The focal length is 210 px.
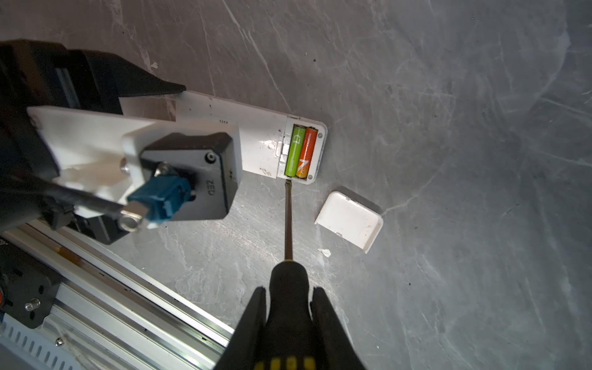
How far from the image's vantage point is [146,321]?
242mm

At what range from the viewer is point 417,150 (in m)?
0.192

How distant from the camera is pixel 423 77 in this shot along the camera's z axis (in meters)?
0.187

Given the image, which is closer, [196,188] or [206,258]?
[196,188]

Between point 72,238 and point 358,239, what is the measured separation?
32.7 centimetres

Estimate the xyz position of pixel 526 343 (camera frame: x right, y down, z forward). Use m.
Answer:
(0.224, 0.145, 0.196)

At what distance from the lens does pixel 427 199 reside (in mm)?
195

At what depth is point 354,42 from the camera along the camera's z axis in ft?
0.626

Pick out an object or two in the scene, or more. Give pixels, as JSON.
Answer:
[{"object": "screwdriver", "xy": [288, 218]}]

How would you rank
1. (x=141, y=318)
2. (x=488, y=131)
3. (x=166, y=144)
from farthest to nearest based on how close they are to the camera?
(x=141, y=318), (x=488, y=131), (x=166, y=144)

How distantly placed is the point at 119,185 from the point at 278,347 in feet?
0.270

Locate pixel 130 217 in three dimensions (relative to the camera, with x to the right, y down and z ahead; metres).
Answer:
(-0.048, 0.011, 0.063)

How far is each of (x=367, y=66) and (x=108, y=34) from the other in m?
0.265

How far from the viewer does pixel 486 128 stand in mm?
185

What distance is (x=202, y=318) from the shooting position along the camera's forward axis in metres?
0.236

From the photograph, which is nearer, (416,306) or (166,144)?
(166,144)

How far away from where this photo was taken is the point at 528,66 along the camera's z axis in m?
0.178

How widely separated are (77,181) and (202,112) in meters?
0.131
